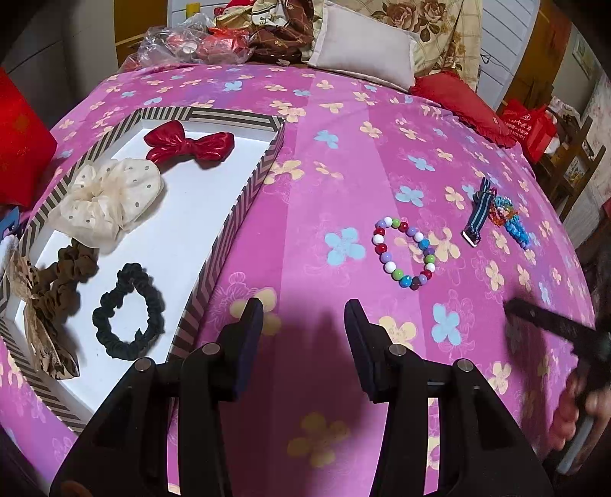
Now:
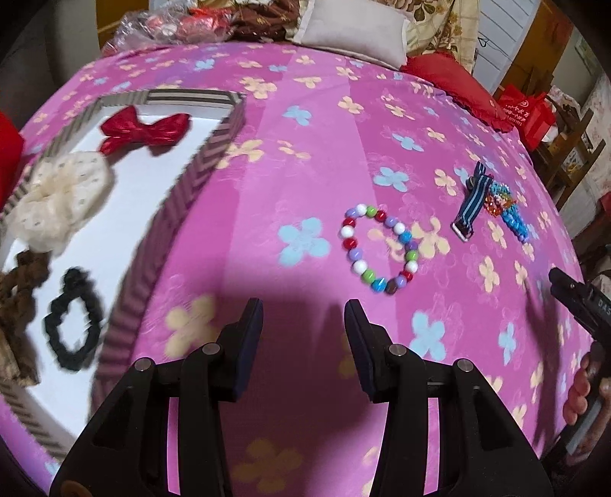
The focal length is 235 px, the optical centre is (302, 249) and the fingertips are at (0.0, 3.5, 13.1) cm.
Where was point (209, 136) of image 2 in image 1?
[263, 155]
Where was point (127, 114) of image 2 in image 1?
[173, 129]
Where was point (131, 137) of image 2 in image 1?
[178, 150]
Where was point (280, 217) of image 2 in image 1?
[324, 226]
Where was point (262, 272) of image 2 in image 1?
[313, 270]
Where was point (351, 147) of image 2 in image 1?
[375, 168]
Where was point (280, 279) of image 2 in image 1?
[328, 277]
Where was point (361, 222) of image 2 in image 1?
[388, 232]
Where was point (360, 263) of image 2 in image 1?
[390, 264]
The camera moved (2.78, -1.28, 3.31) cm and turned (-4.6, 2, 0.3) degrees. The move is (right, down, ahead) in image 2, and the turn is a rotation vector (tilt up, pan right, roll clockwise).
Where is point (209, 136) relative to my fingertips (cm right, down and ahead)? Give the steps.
Same point in image 1: (263, 155)
Lens distortion: too large to triangulate
Depth ≈ 14.9 cm
Right of the camera ≈ -6.8 cm
Down from the camera ≈ -8.3 cm
Offset = (right, down, depth) - fingertips = (-6.8, -8.3, 14.9) - (0.0, 3.5, 13.1) = (-6.8, -11.8, 1.8) cm
Would closing now pinch that exact spot? no
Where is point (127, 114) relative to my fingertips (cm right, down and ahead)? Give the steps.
Same point in image 1: (173, 129)
Lens distortion: too large to triangulate
Depth ≈ 16.9 cm
Right of the camera ≈ -18.9 cm
Down from the camera ≈ -14.6 cm
Offset = (right, down, depth) - fingertips = (-18.9, -14.6, 16.9) - (0.0, 3.5, 13.1) = (-18.9, -18.1, 3.8) cm
Would closing now pinch that exact spot? no
